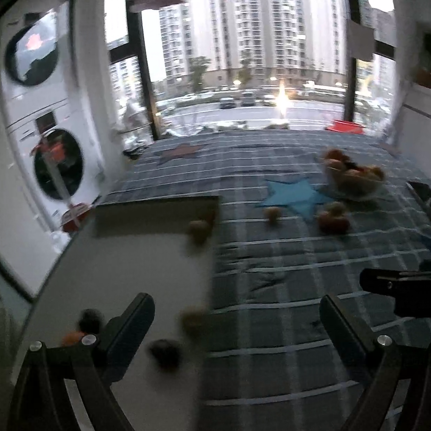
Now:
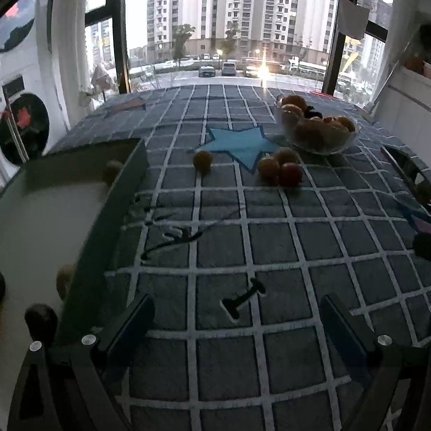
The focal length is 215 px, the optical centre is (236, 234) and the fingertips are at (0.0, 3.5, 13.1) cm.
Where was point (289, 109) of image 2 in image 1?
[333, 166]
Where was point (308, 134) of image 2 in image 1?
[348, 186]
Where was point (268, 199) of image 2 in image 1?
[327, 246]
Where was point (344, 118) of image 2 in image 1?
[377, 167]
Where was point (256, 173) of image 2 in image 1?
[315, 224]
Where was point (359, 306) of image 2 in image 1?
[394, 320]
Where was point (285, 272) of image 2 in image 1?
[345, 300]
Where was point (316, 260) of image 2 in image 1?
[364, 290]
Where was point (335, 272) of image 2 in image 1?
[378, 297]
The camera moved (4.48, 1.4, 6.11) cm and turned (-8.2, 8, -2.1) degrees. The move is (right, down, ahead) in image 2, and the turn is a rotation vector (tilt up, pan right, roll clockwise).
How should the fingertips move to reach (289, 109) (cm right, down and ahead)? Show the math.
In image 1: (333, 166)
Lens distortion: too large to triangulate
Depth by eye ≈ 23.9 cm
Right of the camera ≈ 6.8 cm
Down from the camera ≈ -16.2 cm
From the fingertips = (right, down, depth) - fingertips = (6.8, -16.2, 23.9) - (0.0, 3.5, 13.1) = (6.8, -19.7, 10.8) cm
Between the fingers? no
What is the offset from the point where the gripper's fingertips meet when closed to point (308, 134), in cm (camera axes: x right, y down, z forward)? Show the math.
In image 1: (348, 186)
Lens distortion: too large to triangulate
Depth by eye ≈ 23.7 cm
Right of the camera ≈ 8.9 cm
Down from the camera ≈ -12.6 cm
From the fingertips = (right, down, depth) - fingertips = (8.9, -12.6, 23.7) - (0.0, 3.5, 13.1) = (8.9, -16.1, 10.6) cm
Between the fingers? no
